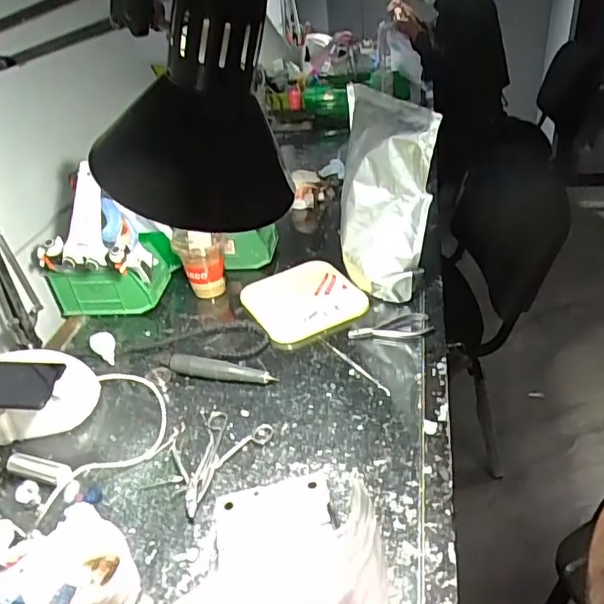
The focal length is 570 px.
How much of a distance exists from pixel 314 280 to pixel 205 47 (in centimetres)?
61.4

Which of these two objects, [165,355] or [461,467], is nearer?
[165,355]

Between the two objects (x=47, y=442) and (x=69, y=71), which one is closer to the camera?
(x=47, y=442)

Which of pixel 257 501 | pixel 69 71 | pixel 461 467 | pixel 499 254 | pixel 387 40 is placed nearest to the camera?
pixel 257 501

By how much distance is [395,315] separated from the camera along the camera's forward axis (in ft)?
2.862

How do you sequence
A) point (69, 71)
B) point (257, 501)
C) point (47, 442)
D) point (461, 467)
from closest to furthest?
point (257, 501)
point (47, 442)
point (69, 71)
point (461, 467)

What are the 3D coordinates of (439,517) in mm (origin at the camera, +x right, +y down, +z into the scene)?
(143, 225, 592)

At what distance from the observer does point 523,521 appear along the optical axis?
1.452 metres

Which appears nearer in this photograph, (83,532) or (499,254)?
(83,532)

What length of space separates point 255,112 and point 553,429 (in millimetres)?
1527

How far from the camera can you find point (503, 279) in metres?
1.260

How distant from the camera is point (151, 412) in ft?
2.506

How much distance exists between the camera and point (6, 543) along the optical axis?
1.965 ft

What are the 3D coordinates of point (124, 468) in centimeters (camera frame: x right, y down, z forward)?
(-21.5, 20.2, 68.5)

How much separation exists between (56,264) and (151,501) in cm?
44.0

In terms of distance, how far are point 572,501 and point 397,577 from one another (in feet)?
3.871

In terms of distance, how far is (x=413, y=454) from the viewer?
65.9cm

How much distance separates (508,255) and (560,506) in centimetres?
73.7

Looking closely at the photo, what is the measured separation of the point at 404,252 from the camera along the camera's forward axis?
0.854 metres

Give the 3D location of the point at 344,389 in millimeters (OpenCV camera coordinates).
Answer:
(58, 118, 765)

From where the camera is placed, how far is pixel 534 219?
1.177 meters

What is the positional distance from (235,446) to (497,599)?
92.0 cm

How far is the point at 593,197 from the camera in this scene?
8.320 feet
